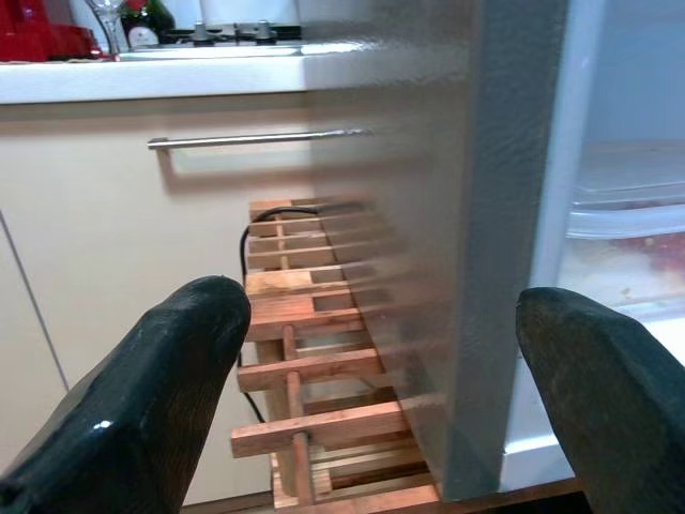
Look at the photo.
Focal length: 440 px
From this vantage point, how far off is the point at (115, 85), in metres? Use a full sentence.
The point at (115, 85) sits 0.478 metres from the camera.

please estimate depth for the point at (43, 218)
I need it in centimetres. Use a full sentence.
The range from the camera to the point at (43, 218) is 52.9 centimetres.

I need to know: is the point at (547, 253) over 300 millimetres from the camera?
no

